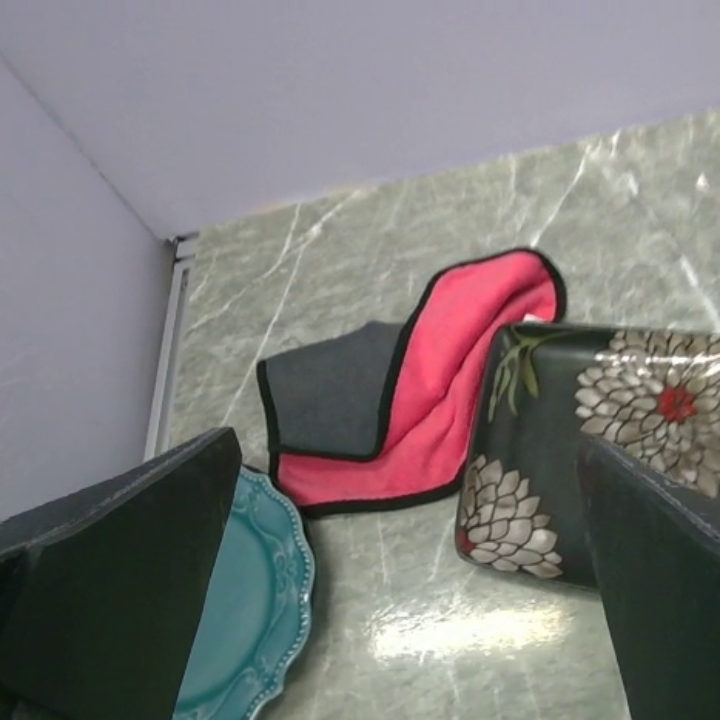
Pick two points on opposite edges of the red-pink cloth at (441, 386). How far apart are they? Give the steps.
True span ~ 27.7 cm
Endpoints: (321, 514), (554, 267)
Span in the image = sqrt((554 - 321)**2 + (514 - 267)**2) = 340 px
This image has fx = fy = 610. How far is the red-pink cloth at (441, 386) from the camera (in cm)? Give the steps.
Depth = focal length * true span / span in the image = 610 * 27.7 / 340 = 49.7 cm
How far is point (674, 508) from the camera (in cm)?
9.5
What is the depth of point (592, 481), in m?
0.134
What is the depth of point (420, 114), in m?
0.567
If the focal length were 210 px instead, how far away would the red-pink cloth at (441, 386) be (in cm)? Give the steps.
Depth = focal length * true span / span in the image = 210 * 27.7 / 340 = 17.1 cm
